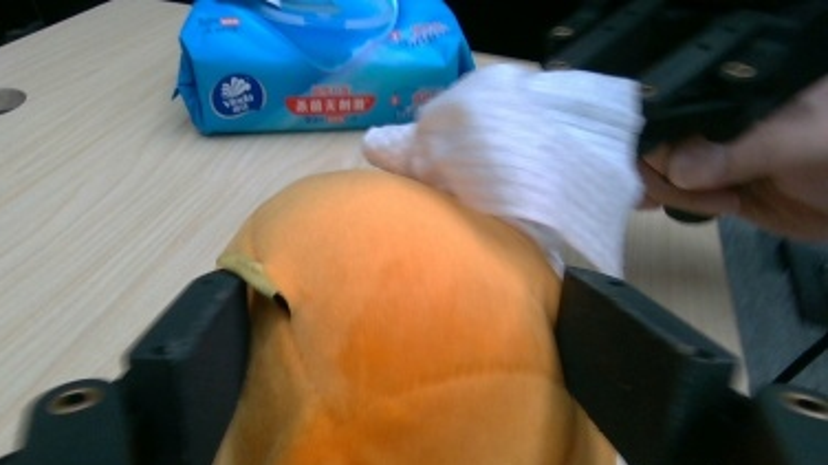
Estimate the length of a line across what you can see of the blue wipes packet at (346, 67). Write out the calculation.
Physical span ≈ 19.6 cm
Edges: (181, 67), (474, 67)
Span in the image = 474 − 181 = 293 px
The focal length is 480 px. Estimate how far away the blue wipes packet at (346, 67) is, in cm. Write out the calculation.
Depth = focal length × physical span ÷ span in the image = 480 × 19.6 ÷ 293 = 32.1 cm
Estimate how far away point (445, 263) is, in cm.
8.9
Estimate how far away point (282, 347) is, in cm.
9.0
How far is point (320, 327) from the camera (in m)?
0.088
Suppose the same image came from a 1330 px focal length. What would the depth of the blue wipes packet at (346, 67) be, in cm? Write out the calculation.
Depth = focal length × physical span ÷ span in the image = 1330 × 19.6 ÷ 293 = 89.0 cm
